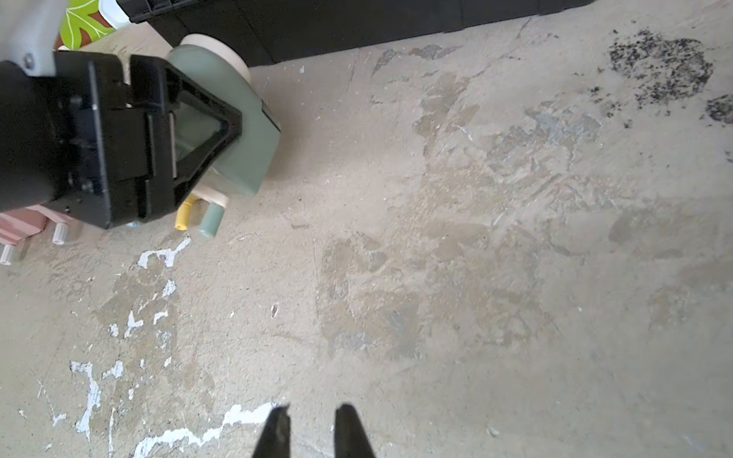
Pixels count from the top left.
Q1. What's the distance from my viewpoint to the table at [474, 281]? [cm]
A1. 25.6 centimetres

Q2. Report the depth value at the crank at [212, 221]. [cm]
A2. 26.8 centimetres

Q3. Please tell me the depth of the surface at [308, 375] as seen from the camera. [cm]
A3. 26.2 centimetres

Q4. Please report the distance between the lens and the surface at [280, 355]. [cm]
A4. 27.2 centimetres

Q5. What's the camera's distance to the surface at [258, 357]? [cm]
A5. 27.6 centimetres

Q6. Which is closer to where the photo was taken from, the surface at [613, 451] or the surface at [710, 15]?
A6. The surface at [613, 451]

